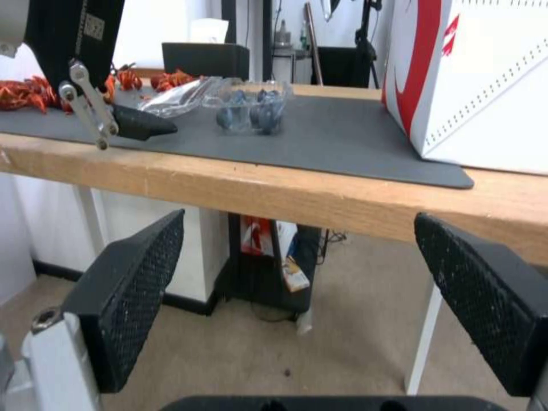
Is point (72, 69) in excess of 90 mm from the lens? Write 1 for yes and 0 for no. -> 1
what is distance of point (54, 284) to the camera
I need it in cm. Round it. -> 139
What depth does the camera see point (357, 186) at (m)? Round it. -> 0.20
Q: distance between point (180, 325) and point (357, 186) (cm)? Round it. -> 115
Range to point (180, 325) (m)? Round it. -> 1.18
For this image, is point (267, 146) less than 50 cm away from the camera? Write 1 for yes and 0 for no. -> 1
